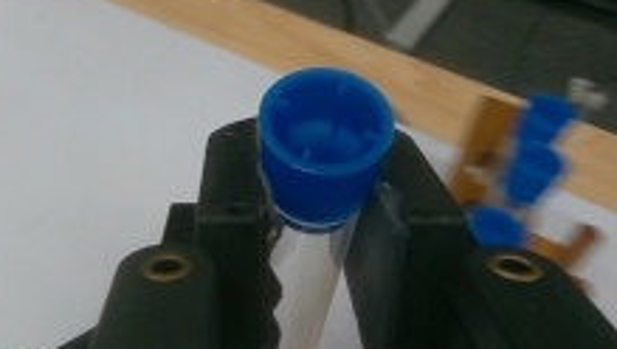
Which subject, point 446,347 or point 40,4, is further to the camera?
point 40,4

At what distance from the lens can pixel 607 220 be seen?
35.6 cm

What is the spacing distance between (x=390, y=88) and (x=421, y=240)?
376 millimetres

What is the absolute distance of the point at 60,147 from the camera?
1.108ft

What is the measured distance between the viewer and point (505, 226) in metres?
0.18

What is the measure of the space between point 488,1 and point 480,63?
29.5 centimetres

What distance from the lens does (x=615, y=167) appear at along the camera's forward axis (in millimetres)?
416

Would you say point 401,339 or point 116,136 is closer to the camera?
point 401,339

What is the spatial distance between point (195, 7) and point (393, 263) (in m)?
0.44

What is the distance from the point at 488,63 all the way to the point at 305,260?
153.4 centimetres

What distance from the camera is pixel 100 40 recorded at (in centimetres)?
40.7

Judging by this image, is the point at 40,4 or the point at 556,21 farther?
the point at 556,21

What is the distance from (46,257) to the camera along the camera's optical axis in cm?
28.9

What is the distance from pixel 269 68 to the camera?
408mm

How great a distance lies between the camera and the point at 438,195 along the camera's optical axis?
0.08 metres

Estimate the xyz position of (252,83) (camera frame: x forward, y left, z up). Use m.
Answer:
(0.397, 0.037, 0.060)

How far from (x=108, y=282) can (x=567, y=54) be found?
1544mm

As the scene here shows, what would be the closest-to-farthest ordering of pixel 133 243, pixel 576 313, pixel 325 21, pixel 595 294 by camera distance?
pixel 576 313 → pixel 133 243 → pixel 595 294 → pixel 325 21

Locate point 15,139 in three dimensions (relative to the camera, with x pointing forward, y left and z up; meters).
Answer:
(0.337, 0.169, 0.020)

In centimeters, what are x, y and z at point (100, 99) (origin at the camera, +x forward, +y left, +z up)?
(36.8, 13.0, 4.6)

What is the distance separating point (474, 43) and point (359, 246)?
5.183ft

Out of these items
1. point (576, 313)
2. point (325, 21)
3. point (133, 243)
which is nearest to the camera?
point (576, 313)

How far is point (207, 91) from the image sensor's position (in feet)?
1.26
